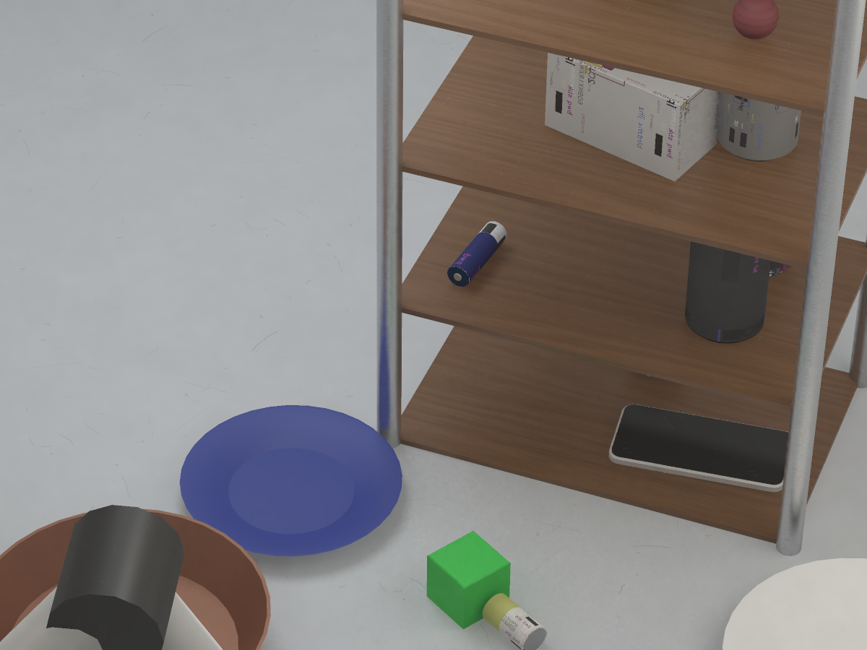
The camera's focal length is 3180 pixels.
**Depth reading at the battery at (x=477, y=253)?**
About 2.68 meters

**What's the depth to the plate at (x=292, y=479)?**
About 2.71 meters

**Any idea how far the battery at (x=477, y=253) is from the plate at (x=292, y=479)?**
About 0.25 meters

**what's the real distance the point at (x=251, y=587) to the point at (x=415, y=35)**
About 0.84 meters

